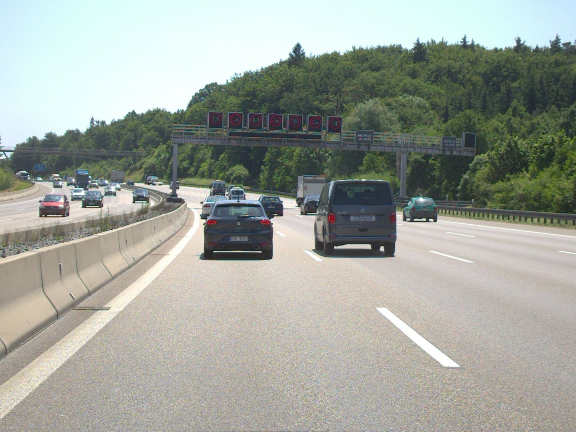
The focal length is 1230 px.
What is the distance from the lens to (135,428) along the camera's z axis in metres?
8.05

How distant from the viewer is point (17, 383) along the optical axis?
9878 millimetres

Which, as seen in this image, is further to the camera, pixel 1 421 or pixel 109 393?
pixel 109 393

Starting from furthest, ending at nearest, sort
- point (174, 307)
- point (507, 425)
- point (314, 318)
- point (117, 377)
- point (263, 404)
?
1. point (174, 307)
2. point (314, 318)
3. point (117, 377)
4. point (263, 404)
5. point (507, 425)

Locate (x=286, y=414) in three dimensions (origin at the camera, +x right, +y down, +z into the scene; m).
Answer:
(-0.01, 1.37, 8.61)

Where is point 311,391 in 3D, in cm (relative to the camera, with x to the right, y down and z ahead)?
(19, 135, 959)

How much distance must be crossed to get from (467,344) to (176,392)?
4.24 metres

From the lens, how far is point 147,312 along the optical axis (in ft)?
52.3

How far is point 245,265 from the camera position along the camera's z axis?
26.5 meters

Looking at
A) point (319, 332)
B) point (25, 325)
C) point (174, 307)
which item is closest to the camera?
point (25, 325)

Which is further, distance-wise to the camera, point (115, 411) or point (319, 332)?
point (319, 332)

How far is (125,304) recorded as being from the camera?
56.1 feet

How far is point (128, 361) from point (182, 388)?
1.58 m

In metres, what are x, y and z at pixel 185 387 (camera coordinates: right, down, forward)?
(-0.82, 1.35, 9.81)

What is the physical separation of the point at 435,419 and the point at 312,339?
15.4ft

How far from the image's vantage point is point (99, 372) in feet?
34.3

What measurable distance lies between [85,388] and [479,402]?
10.1 feet

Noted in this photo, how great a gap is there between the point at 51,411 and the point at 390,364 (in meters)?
3.75

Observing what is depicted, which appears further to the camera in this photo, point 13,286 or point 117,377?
point 13,286

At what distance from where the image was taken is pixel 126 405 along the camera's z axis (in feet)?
29.3

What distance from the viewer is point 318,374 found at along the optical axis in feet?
34.4

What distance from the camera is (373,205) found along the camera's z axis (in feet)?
99.7

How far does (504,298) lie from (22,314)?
832 cm
